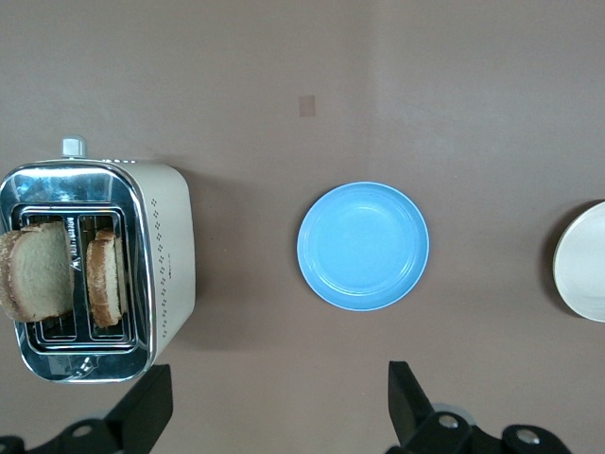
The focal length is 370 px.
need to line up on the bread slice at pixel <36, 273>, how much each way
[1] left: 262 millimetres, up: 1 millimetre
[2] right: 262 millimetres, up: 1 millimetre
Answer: [1] left: 262 millimetres, up: 1 millimetre
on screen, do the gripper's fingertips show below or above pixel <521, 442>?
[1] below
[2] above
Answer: [2] above
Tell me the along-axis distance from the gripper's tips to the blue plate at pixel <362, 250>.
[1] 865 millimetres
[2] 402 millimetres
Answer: [2] 402 millimetres
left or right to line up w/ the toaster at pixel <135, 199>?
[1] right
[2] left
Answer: [2] left
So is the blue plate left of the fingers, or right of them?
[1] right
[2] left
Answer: [1] right
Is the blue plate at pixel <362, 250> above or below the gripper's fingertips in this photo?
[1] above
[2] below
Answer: [1] above
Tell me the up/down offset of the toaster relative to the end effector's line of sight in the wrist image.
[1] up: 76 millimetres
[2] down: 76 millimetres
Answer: [1] up: 76 millimetres
